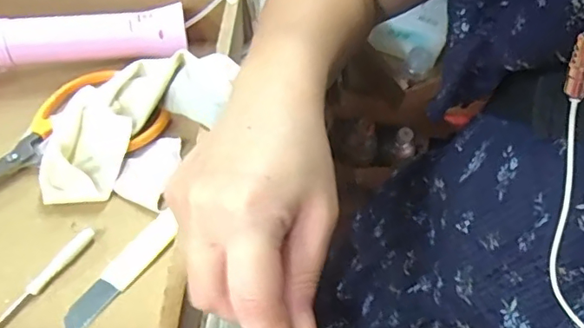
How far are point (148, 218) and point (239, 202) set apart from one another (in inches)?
7.09

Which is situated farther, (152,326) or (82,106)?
(82,106)

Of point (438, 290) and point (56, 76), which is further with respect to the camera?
point (56, 76)

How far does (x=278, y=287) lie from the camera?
0.691ft

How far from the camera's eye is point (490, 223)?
0.865 ft

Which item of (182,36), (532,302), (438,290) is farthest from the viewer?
(182,36)

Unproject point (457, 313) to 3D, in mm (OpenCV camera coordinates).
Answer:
(97, 87, 295)

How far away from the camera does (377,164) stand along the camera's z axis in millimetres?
1050

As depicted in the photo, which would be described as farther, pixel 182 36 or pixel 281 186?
pixel 182 36

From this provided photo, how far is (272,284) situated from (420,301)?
0.157m

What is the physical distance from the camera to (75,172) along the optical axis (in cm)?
37.4

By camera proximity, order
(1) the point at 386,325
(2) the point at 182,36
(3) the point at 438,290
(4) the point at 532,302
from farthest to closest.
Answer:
(2) the point at 182,36 > (1) the point at 386,325 > (3) the point at 438,290 > (4) the point at 532,302

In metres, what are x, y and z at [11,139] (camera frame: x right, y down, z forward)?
(-0.222, -0.019, 0.428)

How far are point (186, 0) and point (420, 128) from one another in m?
0.682

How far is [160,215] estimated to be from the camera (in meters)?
0.371

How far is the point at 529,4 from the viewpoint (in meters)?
0.220

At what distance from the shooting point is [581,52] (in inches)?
6.39

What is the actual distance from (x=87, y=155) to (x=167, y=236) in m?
0.087

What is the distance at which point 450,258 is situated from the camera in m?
0.291

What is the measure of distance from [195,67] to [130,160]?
0.087 meters

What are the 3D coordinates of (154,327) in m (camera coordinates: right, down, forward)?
(-0.087, 0.105, 0.335)

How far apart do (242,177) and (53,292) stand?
194 millimetres

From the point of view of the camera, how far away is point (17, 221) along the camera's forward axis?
1.225 ft
